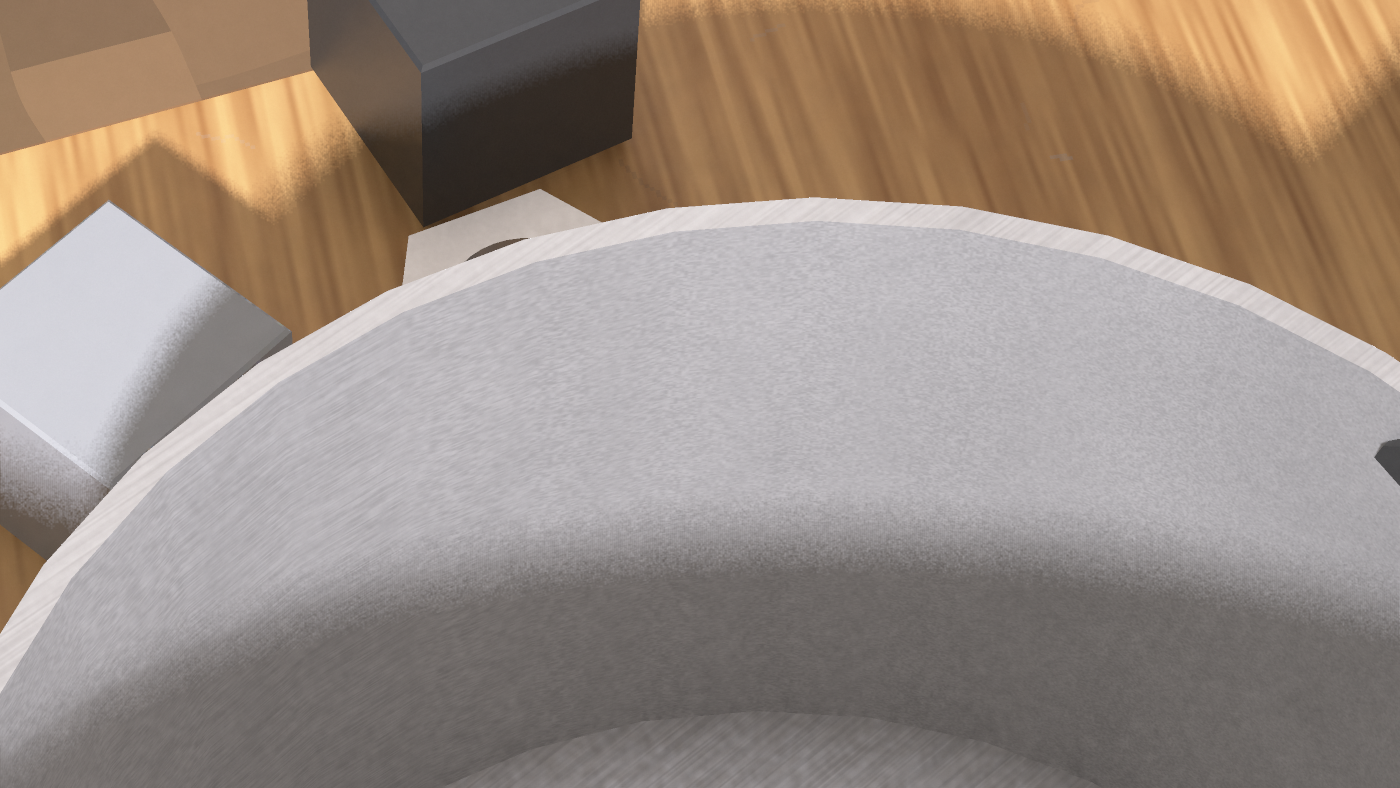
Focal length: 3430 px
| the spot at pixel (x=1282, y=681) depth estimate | 37.4 cm |
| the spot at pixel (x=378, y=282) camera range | 45.2 cm |
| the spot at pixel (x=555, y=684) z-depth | 39.8 cm |
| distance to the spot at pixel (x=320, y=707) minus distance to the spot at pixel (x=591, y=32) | -7.2 cm |
